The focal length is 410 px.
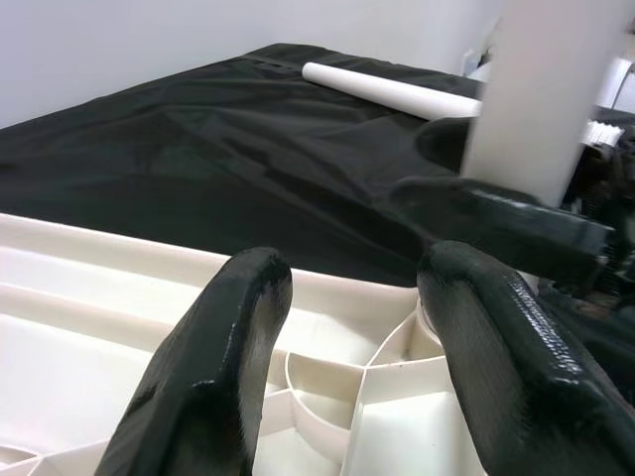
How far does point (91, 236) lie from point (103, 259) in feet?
0.06

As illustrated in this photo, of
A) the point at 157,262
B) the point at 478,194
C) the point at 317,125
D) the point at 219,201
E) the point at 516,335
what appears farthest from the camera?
the point at 317,125

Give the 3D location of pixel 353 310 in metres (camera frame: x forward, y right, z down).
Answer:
(0.235, 0.022, 0.042)

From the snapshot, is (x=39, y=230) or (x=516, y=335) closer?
(x=516, y=335)

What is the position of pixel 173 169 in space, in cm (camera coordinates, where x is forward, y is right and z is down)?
(41.8, -14.7, -7.1)

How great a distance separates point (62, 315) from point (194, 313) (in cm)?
21.3

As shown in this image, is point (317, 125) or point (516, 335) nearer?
point (516, 335)

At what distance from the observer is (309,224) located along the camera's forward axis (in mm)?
333

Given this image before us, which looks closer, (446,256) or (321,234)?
(446,256)

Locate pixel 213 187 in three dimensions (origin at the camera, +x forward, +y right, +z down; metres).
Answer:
(0.384, -0.096, -0.048)

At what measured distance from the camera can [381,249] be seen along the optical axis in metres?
0.31

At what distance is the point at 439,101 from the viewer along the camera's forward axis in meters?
0.52

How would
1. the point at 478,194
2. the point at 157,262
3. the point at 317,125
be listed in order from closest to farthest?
the point at 478,194 → the point at 157,262 → the point at 317,125

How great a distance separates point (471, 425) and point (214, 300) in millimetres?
51

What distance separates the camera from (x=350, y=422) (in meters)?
0.19

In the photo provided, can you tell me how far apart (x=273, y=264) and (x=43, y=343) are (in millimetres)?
203

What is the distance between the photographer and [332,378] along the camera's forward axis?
0.19m

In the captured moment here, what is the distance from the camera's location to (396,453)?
6.90 inches

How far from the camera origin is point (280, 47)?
32.22 inches

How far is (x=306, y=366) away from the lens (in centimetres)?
19.6

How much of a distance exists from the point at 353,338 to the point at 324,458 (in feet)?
0.21

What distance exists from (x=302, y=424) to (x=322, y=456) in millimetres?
16

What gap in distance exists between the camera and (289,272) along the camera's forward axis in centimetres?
10.0
